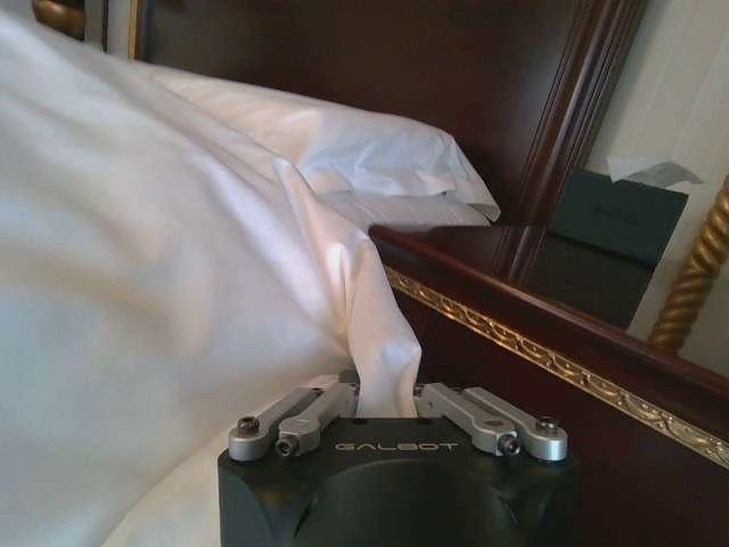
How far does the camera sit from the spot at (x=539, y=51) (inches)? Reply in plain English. Relative to the camera, the spot at (x=539, y=51) sits at a depth of 33.9 in.
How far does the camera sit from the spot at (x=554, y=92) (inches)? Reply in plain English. Relative to the camera, the spot at (x=554, y=92) sits at a depth of 33.6 in.
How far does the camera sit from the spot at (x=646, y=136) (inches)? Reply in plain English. Relative to the camera, the spot at (x=646, y=136) sits at a depth of 33.4 in.
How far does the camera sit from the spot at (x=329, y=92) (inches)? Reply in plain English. Relative to the camera, the spot at (x=329, y=92) sits at a depth of 45.9 in.
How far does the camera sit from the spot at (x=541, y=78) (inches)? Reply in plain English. Relative to the camera, the spot at (x=541, y=78) sits at a depth of 34.2 in.
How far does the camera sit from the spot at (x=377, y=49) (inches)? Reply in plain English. Relative to the camera, the spot at (x=377, y=49) sits at a depth of 42.0 in.
